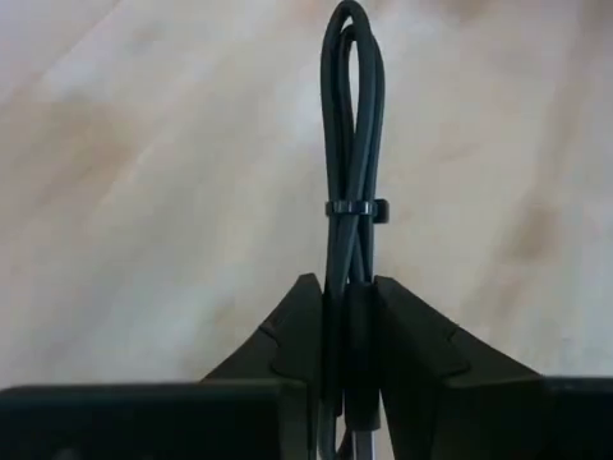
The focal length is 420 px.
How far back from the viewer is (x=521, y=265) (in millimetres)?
165

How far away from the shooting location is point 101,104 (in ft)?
0.476

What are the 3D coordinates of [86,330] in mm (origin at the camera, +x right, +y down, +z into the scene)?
(-65, 29, 123)

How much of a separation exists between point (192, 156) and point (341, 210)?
0.072 metres

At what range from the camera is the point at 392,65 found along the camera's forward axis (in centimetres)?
18.0

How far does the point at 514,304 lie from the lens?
159 millimetres

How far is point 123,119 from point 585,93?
0.699ft

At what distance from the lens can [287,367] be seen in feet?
0.206

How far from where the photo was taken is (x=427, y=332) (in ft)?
0.241

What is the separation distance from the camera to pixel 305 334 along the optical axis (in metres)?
0.074

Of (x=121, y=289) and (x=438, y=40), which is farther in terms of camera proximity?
(x=438, y=40)

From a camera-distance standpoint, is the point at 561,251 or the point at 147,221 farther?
the point at 561,251

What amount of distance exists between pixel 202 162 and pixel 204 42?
0.051m

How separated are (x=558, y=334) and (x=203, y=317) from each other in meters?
0.134

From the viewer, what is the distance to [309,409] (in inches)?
2.59

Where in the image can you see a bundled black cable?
[353,152]

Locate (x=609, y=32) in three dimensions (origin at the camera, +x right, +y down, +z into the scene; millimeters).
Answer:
(166, -108, 222)

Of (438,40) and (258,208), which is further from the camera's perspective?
(438,40)
